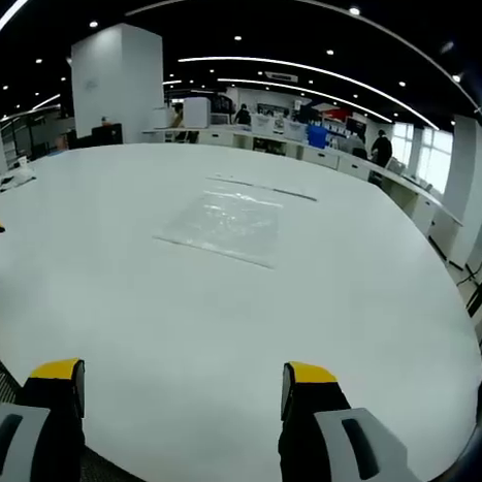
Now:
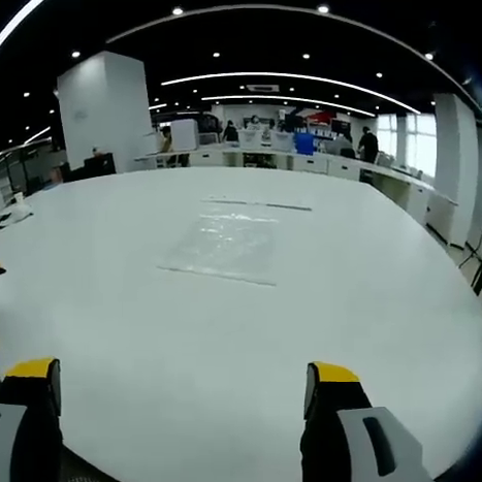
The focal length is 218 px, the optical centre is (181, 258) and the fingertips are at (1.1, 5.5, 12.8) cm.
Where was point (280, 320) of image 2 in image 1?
[276, 305]
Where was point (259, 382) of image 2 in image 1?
[250, 367]
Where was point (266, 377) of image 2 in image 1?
[258, 362]
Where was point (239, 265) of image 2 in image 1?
[240, 245]
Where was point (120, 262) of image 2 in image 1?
[120, 230]
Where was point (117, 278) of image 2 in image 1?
[115, 246]
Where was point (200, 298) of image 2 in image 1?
[198, 273]
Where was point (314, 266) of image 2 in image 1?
[315, 256]
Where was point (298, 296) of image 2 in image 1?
[297, 283]
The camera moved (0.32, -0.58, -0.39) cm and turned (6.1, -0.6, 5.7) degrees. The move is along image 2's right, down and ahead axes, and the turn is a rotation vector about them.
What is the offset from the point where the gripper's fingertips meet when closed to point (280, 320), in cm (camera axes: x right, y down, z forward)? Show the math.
Match in image 1: (276, 305)
Lens distortion: too large to triangulate
Estimated depth ≈ 21.1 cm
Right of the camera ≈ 10.6 cm
Down from the camera ≈ 6.7 cm
Offset = (right, down, depth) - fingertips = (10.6, 6.7, 21.1) - (1.1, 5.5, 12.8) = (9.5, 1.2, 8.3) cm
Between the fingers? no
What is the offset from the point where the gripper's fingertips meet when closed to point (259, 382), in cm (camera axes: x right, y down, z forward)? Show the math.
Match in image 1: (250, 367)
Lens distortion: too large to triangulate
Estimated depth ≈ 15.6 cm
Right of the camera ≈ 6.6 cm
Down from the camera ≈ 10.6 cm
Offset = (right, down, depth) - fingertips = (6.6, 10.6, 15.6) - (1.1, 5.5, 12.8) = (5.5, 5.1, 2.8) cm
Between the fingers? no
